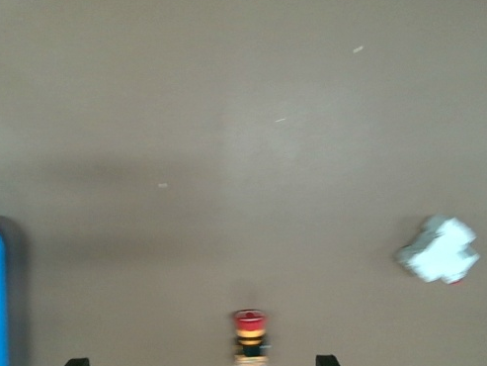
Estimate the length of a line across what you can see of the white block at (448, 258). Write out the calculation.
Actual size ≈ 7.8 cm
Opposite edges: (419, 232), (466, 274)
Apparent size = √((466 − 419)² + (274 − 232)²) = 63 px
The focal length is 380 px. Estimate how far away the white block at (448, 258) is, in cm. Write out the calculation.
Depth = focal length × actual size / apparent size = 380 × 7.8 / 63 = 47.0 cm
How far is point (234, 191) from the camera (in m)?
0.489
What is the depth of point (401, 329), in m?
0.538
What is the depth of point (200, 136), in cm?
47.4
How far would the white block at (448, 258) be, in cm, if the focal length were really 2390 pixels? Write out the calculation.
Depth = focal length × actual size / apparent size = 2390 × 7.8 / 63 = 295.9 cm
